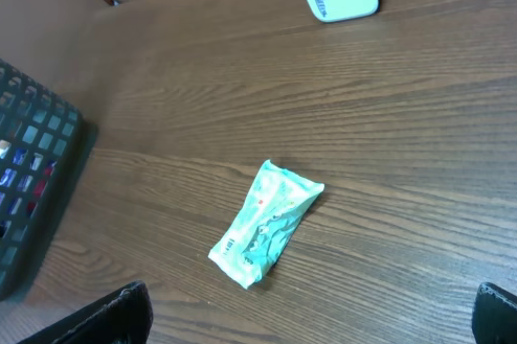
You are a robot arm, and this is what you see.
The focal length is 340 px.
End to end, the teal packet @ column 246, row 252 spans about 12 centimeters.
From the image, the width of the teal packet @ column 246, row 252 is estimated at 6 centimeters.
